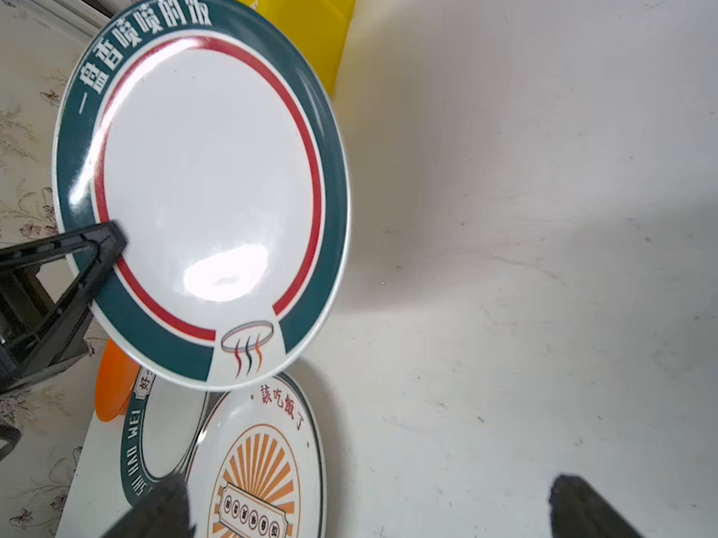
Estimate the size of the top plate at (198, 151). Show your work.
True size: about 17.7 cm
Opposite edges: (145, 0), (258, 378)
Size in pixels = sqrt((258 - 145)^2 + (378 - 0)^2) = 395 px
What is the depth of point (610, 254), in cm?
21.2
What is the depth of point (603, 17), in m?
0.258
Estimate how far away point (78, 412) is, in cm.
67.0
